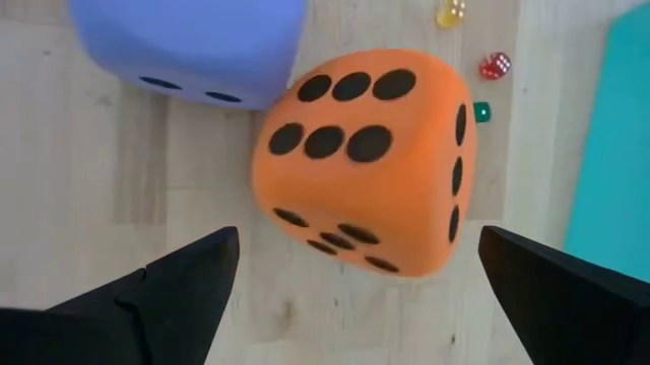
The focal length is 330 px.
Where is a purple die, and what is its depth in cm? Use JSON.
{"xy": [201, 50], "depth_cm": 11.2}
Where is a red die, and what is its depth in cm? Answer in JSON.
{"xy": [495, 64], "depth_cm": 23.3}
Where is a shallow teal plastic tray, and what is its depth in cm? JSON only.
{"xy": [607, 234], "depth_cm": 25.2}
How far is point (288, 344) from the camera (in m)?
0.216
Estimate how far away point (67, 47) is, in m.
0.166
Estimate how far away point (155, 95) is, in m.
0.180
